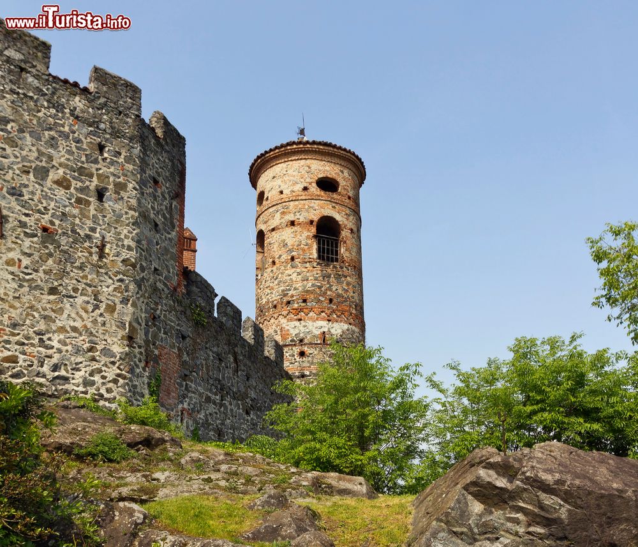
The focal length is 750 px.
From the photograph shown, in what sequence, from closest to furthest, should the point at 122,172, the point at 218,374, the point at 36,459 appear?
the point at 36,459 → the point at 122,172 → the point at 218,374

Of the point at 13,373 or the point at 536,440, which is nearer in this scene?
the point at 13,373

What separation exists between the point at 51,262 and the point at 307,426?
22.6ft

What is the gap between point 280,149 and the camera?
94.6 feet

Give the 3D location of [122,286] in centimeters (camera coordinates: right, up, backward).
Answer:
(-393, -26, -1508)

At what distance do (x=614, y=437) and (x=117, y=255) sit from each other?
1133cm

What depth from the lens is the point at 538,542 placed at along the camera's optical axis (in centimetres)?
948

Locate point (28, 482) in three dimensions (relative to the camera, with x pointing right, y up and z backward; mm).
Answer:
(-3037, -2180, -7859)

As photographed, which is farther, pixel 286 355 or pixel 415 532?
pixel 286 355

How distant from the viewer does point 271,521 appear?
9812mm

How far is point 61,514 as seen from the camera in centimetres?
813

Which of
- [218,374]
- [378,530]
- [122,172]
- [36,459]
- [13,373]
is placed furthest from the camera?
[218,374]

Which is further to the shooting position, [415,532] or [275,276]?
[275,276]

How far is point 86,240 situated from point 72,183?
1.19 m

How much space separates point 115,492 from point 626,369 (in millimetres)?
12151

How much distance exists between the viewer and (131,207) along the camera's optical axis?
15.8 metres

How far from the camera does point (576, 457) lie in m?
10.7

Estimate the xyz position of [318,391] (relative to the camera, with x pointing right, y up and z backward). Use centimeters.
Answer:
(-1, -290, -1850)

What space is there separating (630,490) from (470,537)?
95.4 inches

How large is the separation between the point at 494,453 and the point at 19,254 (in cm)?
902

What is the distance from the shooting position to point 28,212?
46.1 ft

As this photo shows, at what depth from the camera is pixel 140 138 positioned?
1648cm

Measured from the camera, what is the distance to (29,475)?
7973 mm
